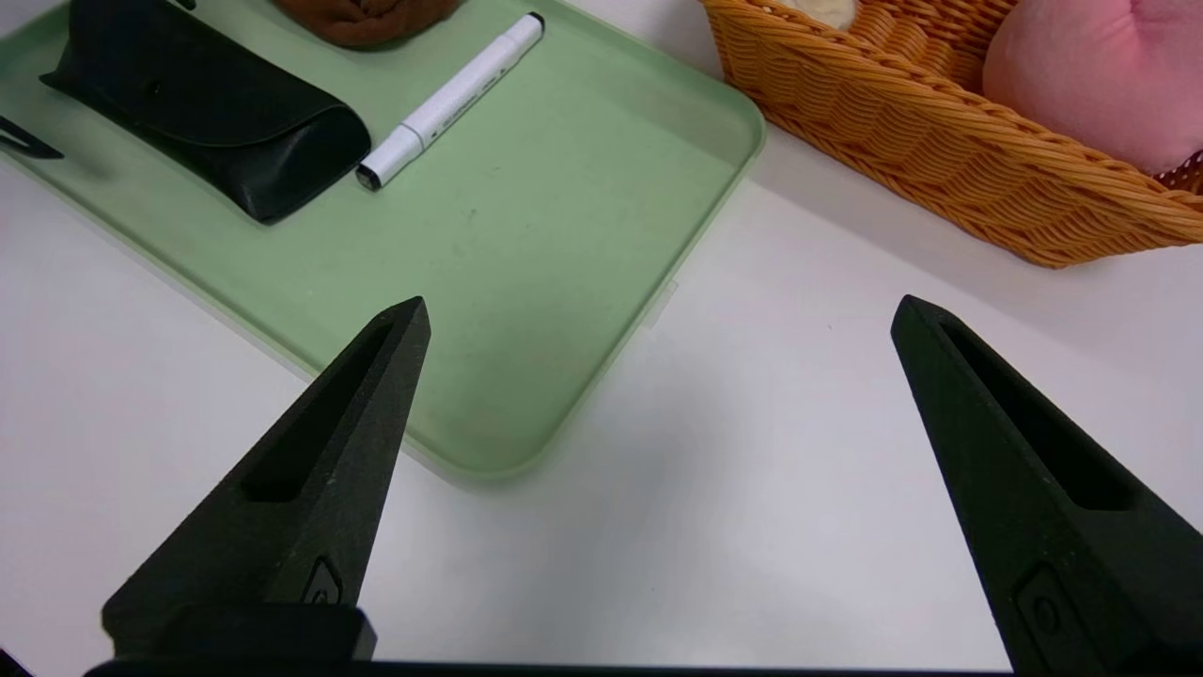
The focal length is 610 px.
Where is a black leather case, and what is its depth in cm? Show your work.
Location: (248, 125)
Edge pixels: (169, 155), (240, 46)
Size in the image = √((240 - 169)² + (155 - 46)²) = 130 px
Actual size ≈ 6.6 cm
Depth = focal length · actual size / size in the image = 610 · 6.6 / 130 = 31.0 cm
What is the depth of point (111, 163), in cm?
31.5
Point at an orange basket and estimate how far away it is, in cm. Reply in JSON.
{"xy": [867, 87], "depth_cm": 28.0}
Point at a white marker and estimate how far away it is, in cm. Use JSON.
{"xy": [477, 76], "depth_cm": 34.0}
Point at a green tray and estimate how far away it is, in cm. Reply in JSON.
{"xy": [537, 227], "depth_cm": 32.0}
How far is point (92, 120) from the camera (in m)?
0.325
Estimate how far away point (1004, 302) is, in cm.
32.7
